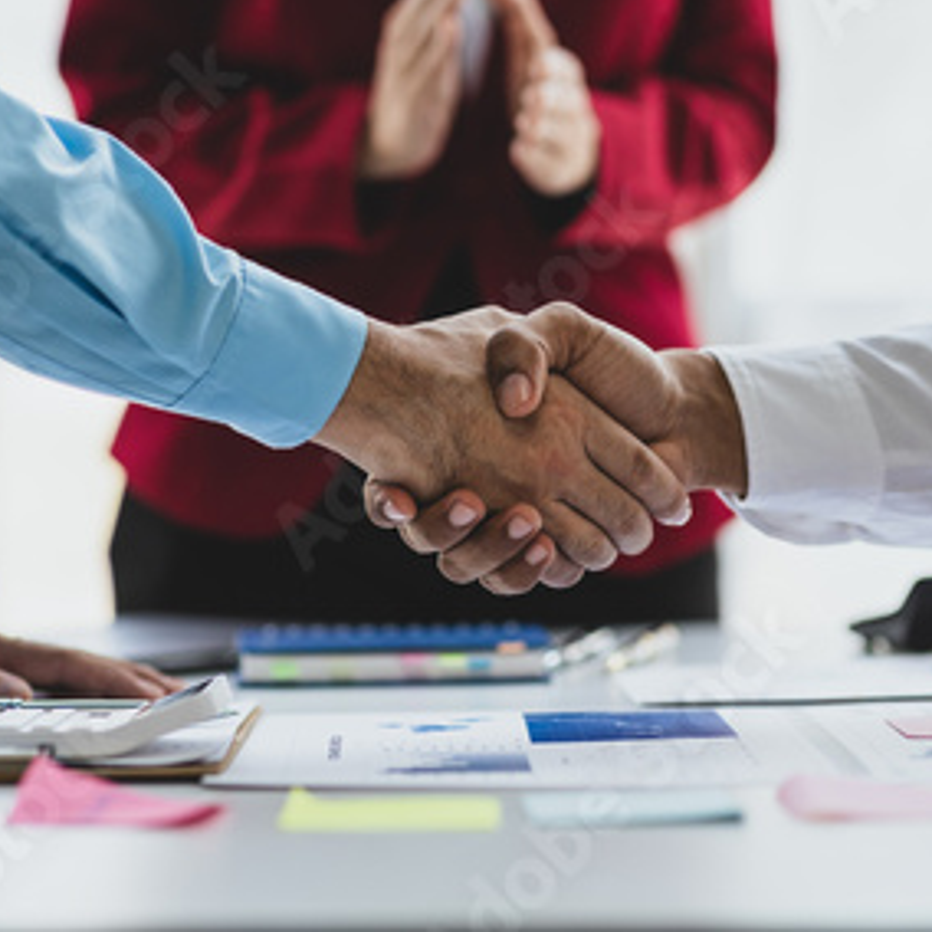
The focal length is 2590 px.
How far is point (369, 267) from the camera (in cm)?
183.6
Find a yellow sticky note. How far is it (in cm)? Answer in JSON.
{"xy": [392, 812], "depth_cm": 115.1}
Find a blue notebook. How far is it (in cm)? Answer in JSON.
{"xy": [392, 654], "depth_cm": 154.3}
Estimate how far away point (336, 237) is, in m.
1.811
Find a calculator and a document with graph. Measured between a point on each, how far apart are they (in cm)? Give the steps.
Calculator: pixel (21, 726), depth: about 126.3 cm
Document with graph: pixel (497, 749), depth: about 128.3 cm
Gap across the image: about 23.3 cm
Depth gap = 128.3 - 126.3 = 2.0 cm
Straight-line distance = sqrt(gap across the image^2 + depth gap^2) = sqrt(23.3^2 + 2.0^2) = 23.4 cm
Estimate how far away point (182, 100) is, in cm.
187.7
